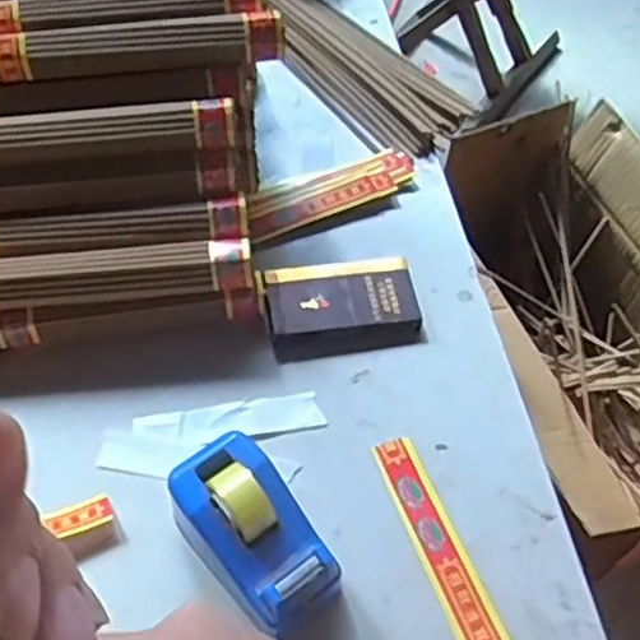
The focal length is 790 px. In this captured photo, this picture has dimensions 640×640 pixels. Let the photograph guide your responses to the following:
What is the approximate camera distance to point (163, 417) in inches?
19.42

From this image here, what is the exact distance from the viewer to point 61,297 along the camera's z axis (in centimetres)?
49.9

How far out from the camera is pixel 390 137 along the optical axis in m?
0.63

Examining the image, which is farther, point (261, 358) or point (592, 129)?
point (592, 129)

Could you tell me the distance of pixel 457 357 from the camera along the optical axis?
52.7 centimetres

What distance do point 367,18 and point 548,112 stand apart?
24.2cm

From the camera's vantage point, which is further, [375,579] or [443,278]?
[443,278]

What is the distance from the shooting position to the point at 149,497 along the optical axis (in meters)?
0.46

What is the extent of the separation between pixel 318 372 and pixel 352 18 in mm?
381

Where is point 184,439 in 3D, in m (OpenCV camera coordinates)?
(-0.084, 0.073, 0.485)

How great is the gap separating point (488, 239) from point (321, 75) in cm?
29.6

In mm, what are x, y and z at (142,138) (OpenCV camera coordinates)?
(-115, -118, 508)

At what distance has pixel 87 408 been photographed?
0.51 metres

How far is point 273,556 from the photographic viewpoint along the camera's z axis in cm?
41.5

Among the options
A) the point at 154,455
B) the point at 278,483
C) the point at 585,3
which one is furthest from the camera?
the point at 585,3

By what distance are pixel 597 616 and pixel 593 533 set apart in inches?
8.82

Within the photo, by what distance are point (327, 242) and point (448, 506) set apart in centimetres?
21.2

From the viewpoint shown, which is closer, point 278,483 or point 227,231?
point 278,483

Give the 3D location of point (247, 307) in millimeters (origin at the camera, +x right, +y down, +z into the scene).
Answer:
(-48, -8, 520)

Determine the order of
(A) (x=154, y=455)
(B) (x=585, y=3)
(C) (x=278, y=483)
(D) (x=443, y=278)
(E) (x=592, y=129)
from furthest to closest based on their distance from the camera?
(B) (x=585, y=3) > (E) (x=592, y=129) > (D) (x=443, y=278) > (A) (x=154, y=455) > (C) (x=278, y=483)

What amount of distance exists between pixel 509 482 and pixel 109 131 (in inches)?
13.13

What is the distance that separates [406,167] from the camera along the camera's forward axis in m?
0.61

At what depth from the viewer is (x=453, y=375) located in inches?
20.46
